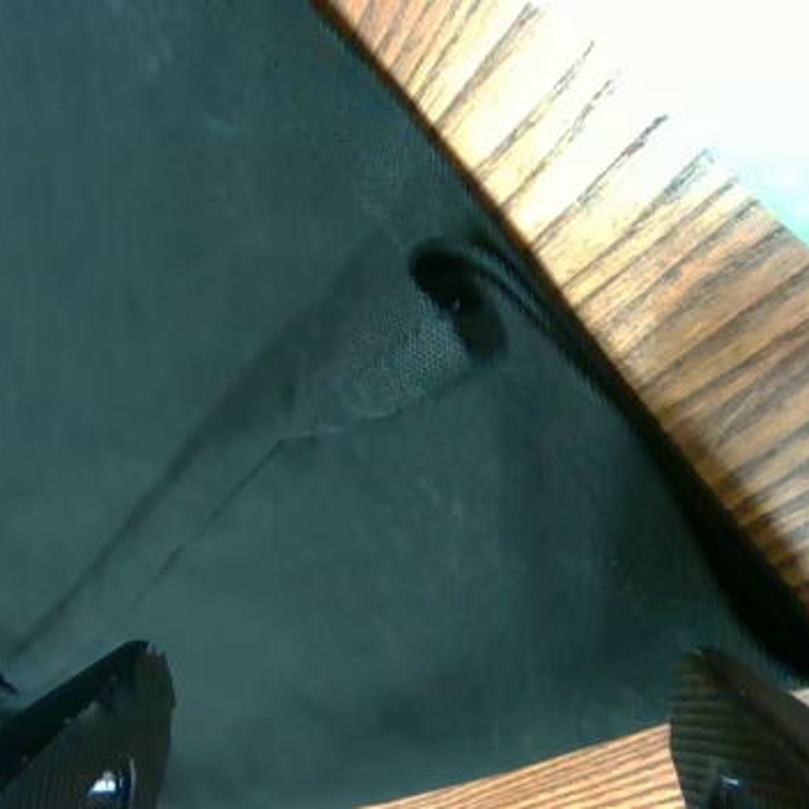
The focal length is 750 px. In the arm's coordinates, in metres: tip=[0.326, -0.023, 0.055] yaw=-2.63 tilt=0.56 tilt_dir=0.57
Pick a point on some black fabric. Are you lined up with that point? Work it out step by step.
Black fabric: at (191, 414)
Going straight down, the gripper lands at: (598, 467)
Error right in the picture: about -0.119 m
Error up in the picture: about -0.022 m (measured in the arm's xy plane; from this camera angle, the point appears above the landing spot)
Picture right, in the arm's axes = (cos(yaw), sin(yaw)) = (cos(-2.63), sin(-2.63)) = (-0.872, -0.490)
Picture up, in the arm's axes = (-sin(yaw), cos(yaw)) = (0.490, -0.872)
Move = error right * picture right + error up * picture up = -0.119 * (-0.872, -0.490) + (-0.022) * (0.490, -0.872) = (0.093, 0.077) m
New position = tip + move = (0.326, -0.023) + (0.093, 0.077) = (0.419, 0.054) m
Length of the move = sqrt(0.093^2 + 0.077^2) = 0.121 m
Lined up (within 0.02 m)? 0.121 >= 0.02, so no
